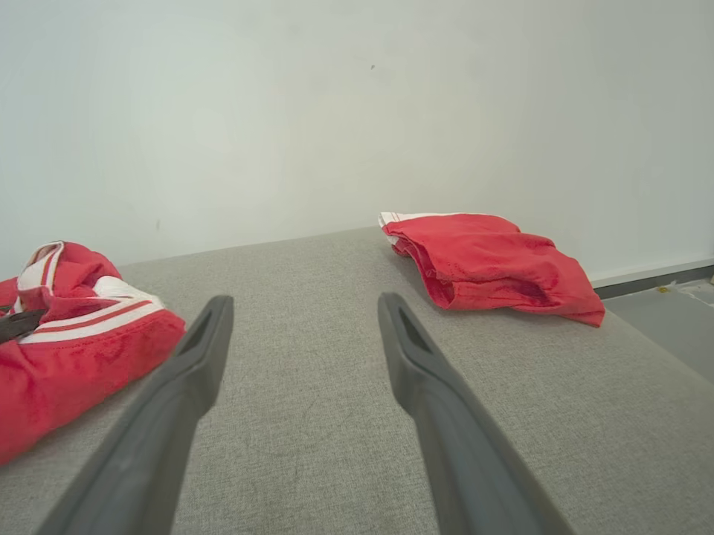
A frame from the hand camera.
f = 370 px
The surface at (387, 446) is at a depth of 21 centimetres.
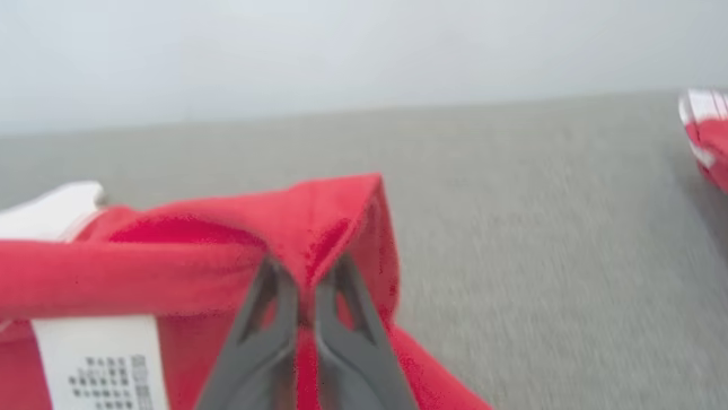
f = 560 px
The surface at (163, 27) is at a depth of 58 centimetres.
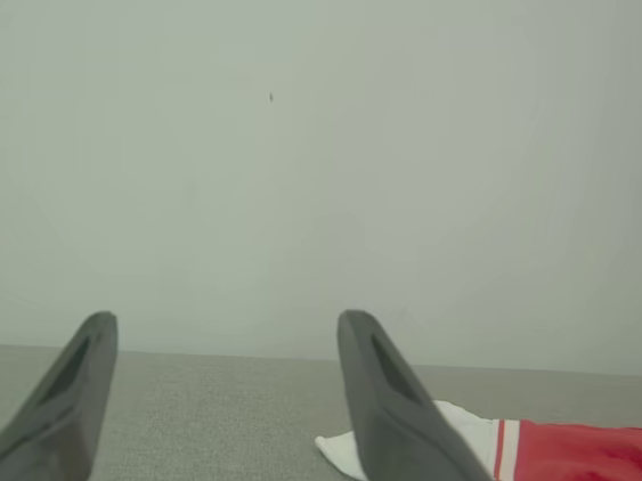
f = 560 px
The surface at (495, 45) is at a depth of 67 centimetres.
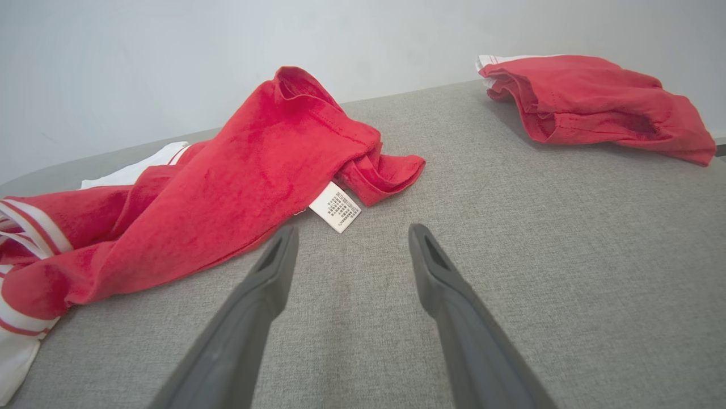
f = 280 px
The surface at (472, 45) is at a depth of 51 centimetres.
